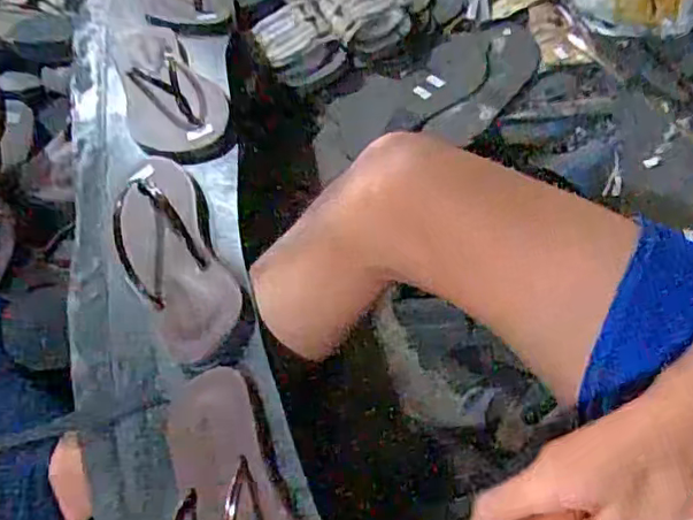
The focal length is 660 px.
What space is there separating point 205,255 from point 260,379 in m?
0.12

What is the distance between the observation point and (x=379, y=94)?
2.791ft

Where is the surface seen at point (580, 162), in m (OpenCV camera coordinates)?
(0.278, -0.116, 0.750)

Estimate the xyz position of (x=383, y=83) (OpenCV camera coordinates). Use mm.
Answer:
(51, -229, 864)

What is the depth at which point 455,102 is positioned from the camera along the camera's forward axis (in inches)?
32.62

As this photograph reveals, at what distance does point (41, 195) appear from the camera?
0.71 m

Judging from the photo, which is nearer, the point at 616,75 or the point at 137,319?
the point at 137,319

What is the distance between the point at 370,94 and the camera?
85.0 cm

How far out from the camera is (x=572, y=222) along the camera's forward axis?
477 millimetres

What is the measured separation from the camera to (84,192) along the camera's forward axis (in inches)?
27.16

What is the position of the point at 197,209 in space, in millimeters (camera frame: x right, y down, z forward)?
(-122, -43, 598)

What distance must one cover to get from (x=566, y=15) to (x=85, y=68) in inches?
23.71

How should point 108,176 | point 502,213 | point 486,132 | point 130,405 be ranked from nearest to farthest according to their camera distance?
point 502,213 → point 130,405 → point 108,176 → point 486,132

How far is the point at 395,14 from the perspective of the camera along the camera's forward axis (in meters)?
0.90

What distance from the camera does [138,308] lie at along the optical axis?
1.860 ft

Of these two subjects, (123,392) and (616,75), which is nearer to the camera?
(123,392)

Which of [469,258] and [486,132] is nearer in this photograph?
[469,258]

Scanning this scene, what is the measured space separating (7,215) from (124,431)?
0.27 m

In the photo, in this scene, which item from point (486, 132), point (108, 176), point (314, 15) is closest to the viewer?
point (108, 176)

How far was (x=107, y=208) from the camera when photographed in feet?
2.15

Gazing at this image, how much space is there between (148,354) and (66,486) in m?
0.13

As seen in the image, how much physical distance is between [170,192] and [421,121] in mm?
352

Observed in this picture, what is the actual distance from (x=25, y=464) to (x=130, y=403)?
0.13m
